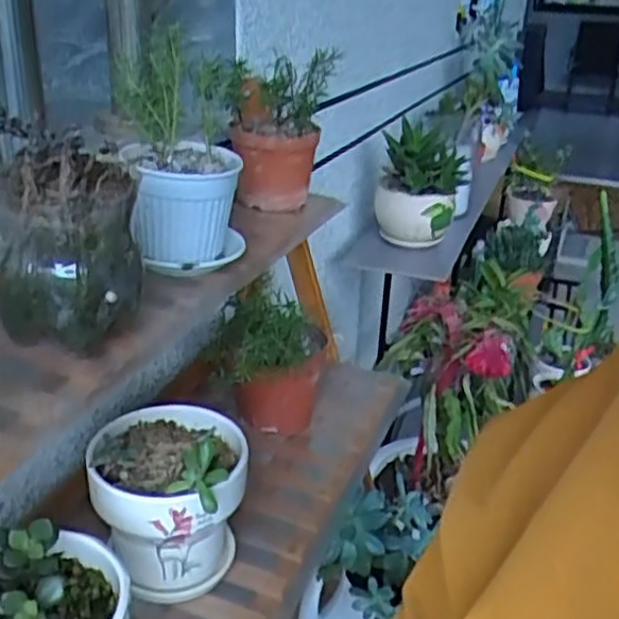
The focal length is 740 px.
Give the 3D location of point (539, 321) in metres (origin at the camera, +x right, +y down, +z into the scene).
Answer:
(0.648, 0.033, 2.088)

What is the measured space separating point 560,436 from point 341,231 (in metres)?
1.117

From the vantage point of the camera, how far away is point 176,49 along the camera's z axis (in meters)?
0.636

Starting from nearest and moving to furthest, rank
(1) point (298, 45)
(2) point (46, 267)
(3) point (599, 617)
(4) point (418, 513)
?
1. (3) point (599, 617)
2. (2) point (46, 267)
3. (4) point (418, 513)
4. (1) point (298, 45)

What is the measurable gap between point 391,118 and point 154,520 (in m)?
1.181

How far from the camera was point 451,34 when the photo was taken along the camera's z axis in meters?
2.039

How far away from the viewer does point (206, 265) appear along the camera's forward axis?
0.624m

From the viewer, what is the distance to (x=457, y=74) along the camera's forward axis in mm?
2118

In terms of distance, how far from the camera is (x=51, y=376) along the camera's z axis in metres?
0.478

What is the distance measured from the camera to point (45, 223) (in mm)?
449

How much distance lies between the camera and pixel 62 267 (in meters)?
0.449

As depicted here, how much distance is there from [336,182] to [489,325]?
40.2cm

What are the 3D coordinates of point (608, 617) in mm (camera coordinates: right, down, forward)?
(88, 91, 219)

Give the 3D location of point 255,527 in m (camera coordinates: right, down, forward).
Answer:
(-0.051, 0.205, 0.692)

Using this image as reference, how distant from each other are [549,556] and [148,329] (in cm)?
37.7

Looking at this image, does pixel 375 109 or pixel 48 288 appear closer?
pixel 48 288

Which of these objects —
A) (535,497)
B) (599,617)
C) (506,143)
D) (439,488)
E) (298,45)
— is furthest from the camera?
(506,143)

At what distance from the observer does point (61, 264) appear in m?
0.453

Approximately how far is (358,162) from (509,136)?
776 millimetres

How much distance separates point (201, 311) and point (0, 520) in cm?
24.6

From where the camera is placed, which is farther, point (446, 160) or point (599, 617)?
point (446, 160)

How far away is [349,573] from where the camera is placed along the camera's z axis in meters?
0.882

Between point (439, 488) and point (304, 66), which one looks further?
point (439, 488)
